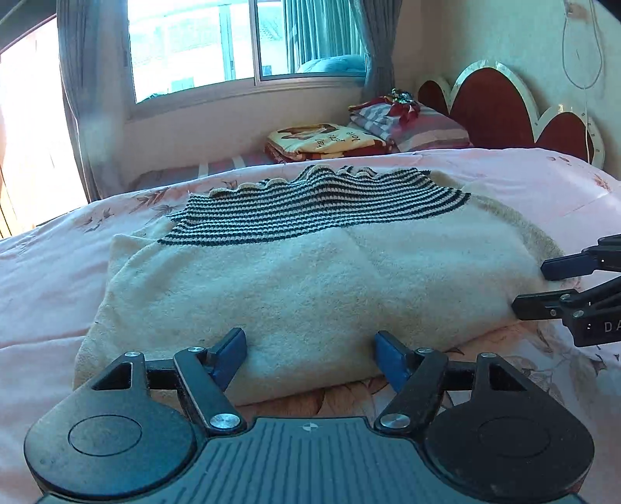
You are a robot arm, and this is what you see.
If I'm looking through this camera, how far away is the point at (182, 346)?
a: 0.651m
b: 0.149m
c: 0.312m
b
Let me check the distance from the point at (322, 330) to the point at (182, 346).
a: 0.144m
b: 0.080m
b
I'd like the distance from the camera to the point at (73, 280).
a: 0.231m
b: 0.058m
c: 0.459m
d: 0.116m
a
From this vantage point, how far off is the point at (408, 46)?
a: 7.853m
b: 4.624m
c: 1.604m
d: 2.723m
c
